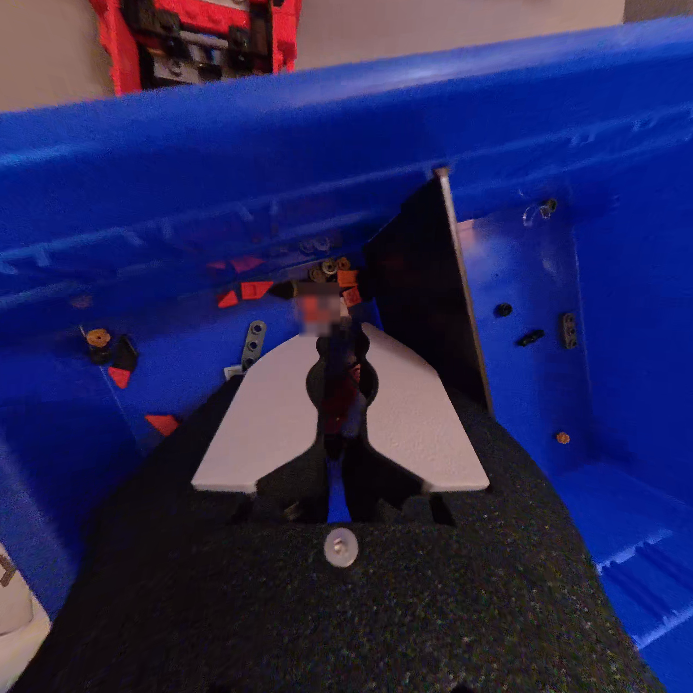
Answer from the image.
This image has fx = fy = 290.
Which one is farther, camera-wise: the dark divider @ (423, 300) or the blue bin @ (262, 157)? the dark divider
What distance separates point (109, 462) from the camera? roughly 4.6 inches
dist the blue bin @ (262, 157) to the dark divider @ (423, 300)? roughly 2.7 inches
Point (253, 678) — depth? roughly 1.5 inches
